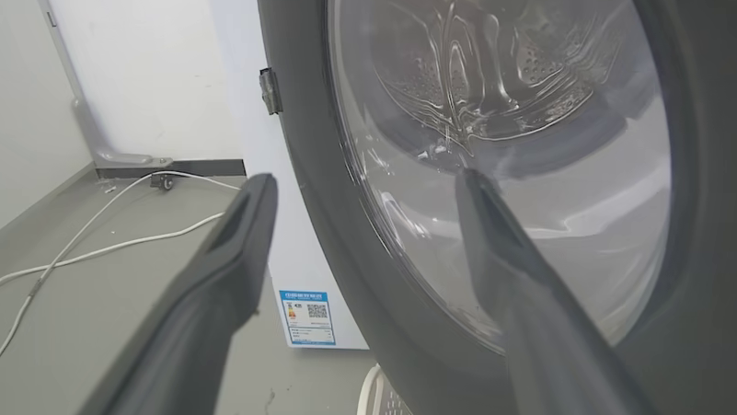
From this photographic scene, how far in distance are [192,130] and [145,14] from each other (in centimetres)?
30.8

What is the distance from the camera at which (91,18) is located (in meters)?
1.056

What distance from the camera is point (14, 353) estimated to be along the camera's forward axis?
0.813 metres

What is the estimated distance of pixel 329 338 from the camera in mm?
696

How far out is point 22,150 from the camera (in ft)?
3.391

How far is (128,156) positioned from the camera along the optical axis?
1255 millimetres

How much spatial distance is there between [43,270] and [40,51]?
1.694 feet

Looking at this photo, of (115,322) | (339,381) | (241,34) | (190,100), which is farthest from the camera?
(190,100)

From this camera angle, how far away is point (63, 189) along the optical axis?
1167mm

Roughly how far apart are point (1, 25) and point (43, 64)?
0.431 feet

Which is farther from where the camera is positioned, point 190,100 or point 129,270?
point 190,100

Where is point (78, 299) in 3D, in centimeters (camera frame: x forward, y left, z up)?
(91.5, 56.5, -17.8)

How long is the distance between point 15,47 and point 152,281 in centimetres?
62.3

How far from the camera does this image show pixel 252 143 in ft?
1.708

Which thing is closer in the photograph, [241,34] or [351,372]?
[241,34]

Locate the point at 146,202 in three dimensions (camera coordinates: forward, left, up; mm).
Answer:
(1199, 577, 13)

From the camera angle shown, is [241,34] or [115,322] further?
[115,322]

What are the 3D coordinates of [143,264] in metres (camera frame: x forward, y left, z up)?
(0.985, 0.475, -0.119)

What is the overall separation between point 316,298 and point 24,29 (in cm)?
96.0

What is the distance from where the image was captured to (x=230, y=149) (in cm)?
122.1

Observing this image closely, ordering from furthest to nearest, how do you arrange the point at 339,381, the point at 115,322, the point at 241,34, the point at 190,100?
the point at 190,100
the point at 115,322
the point at 339,381
the point at 241,34

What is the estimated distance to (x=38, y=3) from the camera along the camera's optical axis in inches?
40.49

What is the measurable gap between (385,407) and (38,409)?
558 millimetres
